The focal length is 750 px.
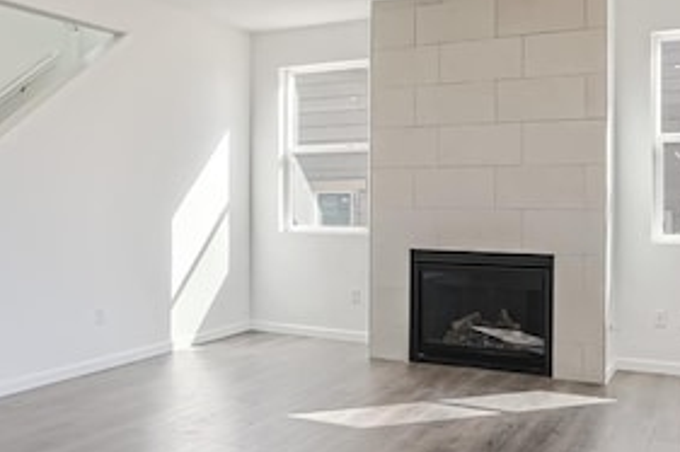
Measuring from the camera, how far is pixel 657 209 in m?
5.47

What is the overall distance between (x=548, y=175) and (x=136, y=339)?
3214mm

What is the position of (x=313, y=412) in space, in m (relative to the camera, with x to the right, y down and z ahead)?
(-0.17, 1.07, 4.35)

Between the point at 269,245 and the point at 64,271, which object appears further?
the point at 269,245

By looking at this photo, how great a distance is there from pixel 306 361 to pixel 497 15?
9.41ft

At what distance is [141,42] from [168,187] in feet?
3.76

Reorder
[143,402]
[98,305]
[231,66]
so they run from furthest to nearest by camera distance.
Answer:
[231,66] > [98,305] > [143,402]

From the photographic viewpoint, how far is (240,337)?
663cm

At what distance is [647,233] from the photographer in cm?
546

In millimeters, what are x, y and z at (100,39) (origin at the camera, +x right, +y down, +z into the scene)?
(-1962, -1519, 5972)

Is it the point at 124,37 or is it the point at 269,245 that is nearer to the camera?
the point at 124,37

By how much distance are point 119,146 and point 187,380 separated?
1.79 metres

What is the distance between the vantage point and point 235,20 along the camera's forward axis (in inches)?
251

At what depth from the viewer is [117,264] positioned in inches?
215

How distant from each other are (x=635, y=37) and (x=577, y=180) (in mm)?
1173

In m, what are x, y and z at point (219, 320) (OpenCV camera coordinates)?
(-1.08, 0.82, 6.57)

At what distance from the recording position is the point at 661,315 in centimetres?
545

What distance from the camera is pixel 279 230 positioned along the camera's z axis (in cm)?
683

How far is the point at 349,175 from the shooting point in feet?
21.7

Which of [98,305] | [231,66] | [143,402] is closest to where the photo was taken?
[143,402]

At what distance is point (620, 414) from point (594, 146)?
1745 millimetres

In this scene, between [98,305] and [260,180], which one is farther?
[260,180]

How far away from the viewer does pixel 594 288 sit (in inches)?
202
